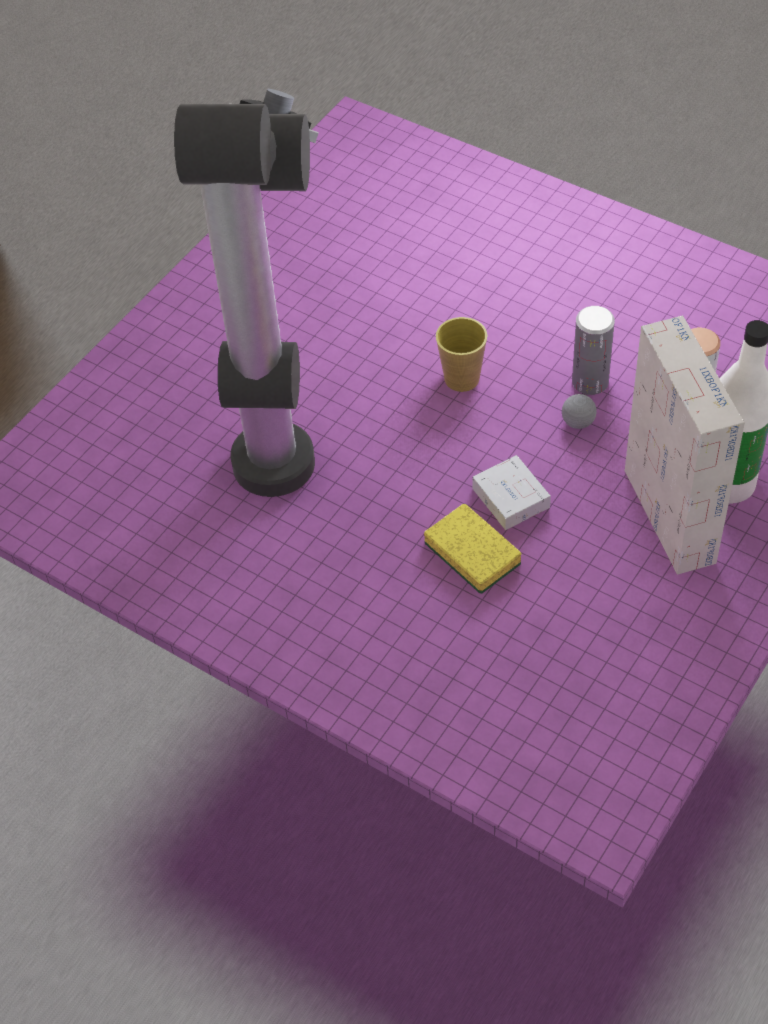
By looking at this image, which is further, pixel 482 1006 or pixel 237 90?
pixel 237 90

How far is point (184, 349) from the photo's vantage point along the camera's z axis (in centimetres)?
241.2

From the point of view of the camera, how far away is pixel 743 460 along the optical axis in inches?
83.43

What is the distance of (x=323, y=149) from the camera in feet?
8.754

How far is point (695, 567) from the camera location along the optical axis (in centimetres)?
212.5

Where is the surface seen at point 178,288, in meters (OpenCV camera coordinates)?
(-0.316, -0.343, 2.489)

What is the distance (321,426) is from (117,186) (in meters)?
1.489

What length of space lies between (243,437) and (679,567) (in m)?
0.624

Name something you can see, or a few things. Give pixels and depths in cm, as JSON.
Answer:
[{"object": "ball", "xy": [579, 411], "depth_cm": 224.7}, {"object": "box", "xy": [511, 492], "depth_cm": 218.7}]

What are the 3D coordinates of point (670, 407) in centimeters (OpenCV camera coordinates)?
(35.0, -12.8, 197.7)

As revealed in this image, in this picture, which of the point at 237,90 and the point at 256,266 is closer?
the point at 256,266

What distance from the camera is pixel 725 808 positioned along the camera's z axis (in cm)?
260.8

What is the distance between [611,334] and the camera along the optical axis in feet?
7.320

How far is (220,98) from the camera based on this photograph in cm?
374.5

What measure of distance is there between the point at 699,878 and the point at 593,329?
90.9 centimetres

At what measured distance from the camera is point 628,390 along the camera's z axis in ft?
7.619

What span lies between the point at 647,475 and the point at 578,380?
0.743ft

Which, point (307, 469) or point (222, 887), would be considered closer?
point (307, 469)
